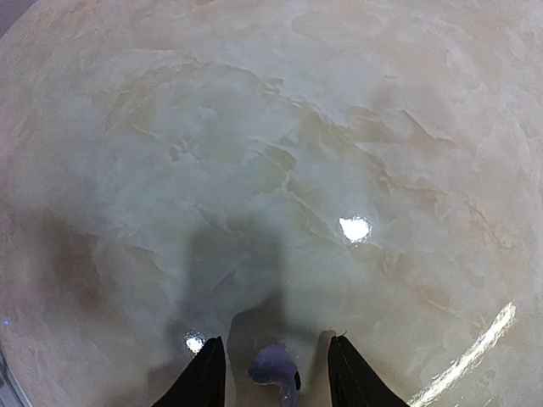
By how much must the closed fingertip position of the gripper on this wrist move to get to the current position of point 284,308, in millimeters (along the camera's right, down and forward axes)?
(3, -13, 10)

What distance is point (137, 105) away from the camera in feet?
0.407

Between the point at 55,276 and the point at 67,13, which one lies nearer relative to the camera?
the point at 55,276

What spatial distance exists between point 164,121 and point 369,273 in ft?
0.352

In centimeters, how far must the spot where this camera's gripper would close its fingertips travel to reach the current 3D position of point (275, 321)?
1.2

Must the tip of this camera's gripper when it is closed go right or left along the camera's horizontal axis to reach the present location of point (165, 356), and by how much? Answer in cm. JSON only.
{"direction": "left", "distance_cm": 4.6}

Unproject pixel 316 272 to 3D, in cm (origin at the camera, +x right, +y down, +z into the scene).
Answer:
(1.6, 2.6, 10.4)

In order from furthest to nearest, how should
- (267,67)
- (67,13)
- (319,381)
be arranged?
(67,13) > (267,67) > (319,381)

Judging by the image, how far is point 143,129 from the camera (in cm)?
12.1

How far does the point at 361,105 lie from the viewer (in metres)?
0.114

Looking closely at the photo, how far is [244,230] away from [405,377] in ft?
0.293

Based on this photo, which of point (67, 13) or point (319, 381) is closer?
point (319, 381)

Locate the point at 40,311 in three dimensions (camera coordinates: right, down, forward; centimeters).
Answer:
(-12.3, 5.8, 11.1)

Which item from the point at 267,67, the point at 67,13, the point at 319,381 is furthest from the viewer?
the point at 67,13

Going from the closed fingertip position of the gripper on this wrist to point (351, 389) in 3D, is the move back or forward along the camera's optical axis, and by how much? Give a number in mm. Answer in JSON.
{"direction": "back", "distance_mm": 30}

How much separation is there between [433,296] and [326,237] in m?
0.050

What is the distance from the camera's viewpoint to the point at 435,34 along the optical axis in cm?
11.8

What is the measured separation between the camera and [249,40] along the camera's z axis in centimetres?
12.5

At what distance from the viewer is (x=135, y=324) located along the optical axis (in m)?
0.106

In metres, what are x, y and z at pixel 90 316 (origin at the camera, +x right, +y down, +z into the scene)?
(-0.084, 0.053, 0.108)

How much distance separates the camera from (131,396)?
10.0cm

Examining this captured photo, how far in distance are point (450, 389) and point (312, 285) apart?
0.080m

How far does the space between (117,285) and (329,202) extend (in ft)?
0.314

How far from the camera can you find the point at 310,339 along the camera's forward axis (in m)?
0.100

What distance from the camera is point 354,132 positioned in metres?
0.112

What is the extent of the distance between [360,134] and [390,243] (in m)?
0.045
